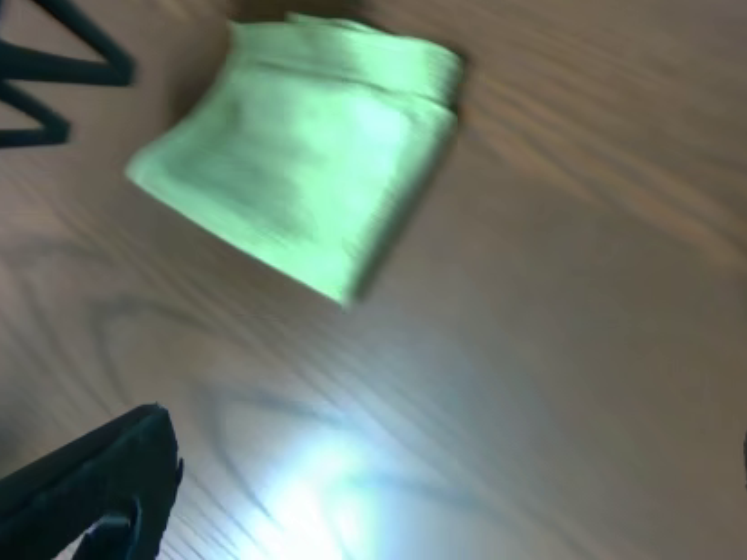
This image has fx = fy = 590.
The distance separating the cloth located at (290, 165) from the fingertips is 306 mm.
